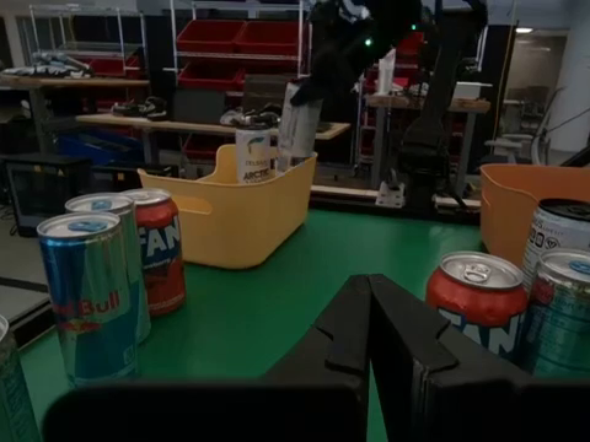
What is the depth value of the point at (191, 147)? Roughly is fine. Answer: 3.80 meters
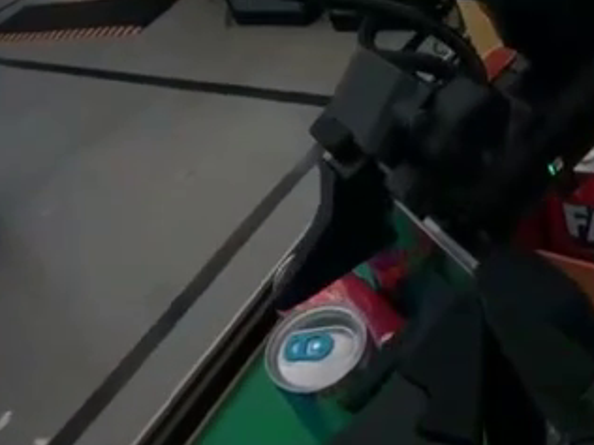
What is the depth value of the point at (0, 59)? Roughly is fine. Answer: 3.96 meters
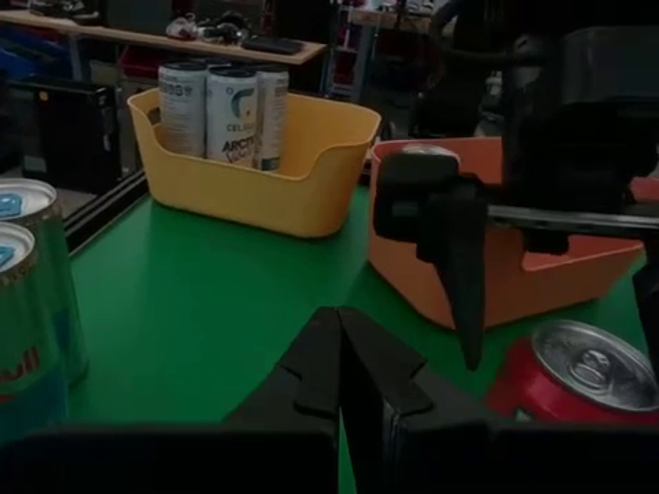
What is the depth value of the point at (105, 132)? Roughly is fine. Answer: 2.16 meters
